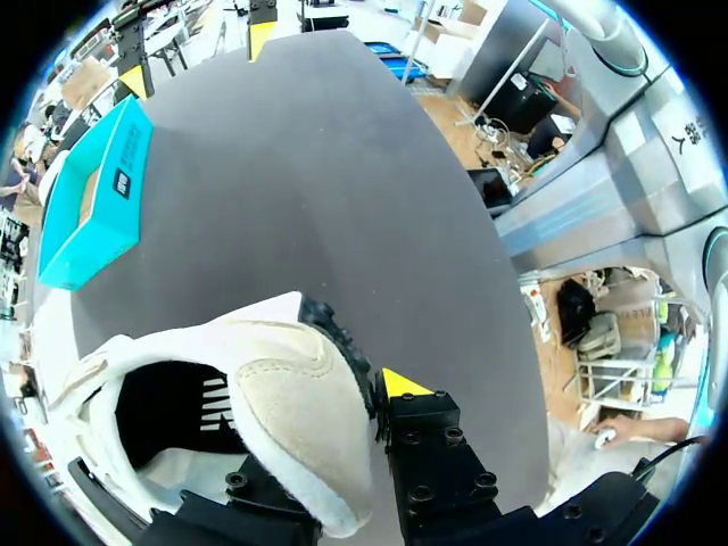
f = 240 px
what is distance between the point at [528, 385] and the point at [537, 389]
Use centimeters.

3.6

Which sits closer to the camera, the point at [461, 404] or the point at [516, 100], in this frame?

point at [461, 404]

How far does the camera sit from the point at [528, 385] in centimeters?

35.2

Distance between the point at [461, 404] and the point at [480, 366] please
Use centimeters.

7.0

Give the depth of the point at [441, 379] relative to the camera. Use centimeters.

33.5

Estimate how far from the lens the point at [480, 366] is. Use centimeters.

34.7

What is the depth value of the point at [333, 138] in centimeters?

38.9

